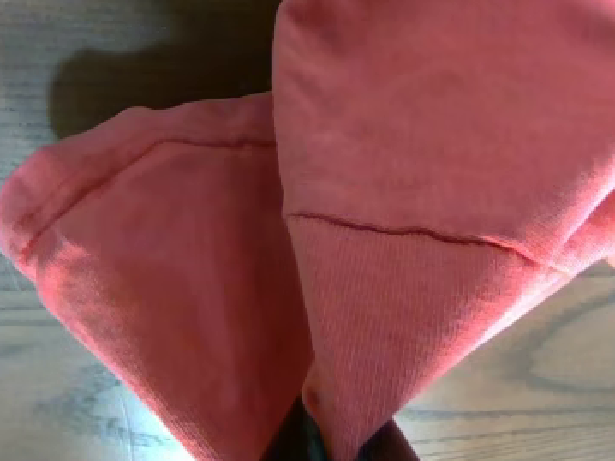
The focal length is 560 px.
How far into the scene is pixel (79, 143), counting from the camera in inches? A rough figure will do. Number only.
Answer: 7
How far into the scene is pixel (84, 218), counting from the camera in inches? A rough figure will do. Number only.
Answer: 7
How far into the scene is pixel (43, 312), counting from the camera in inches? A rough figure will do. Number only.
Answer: 8
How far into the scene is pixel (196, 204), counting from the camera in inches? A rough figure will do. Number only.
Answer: 7
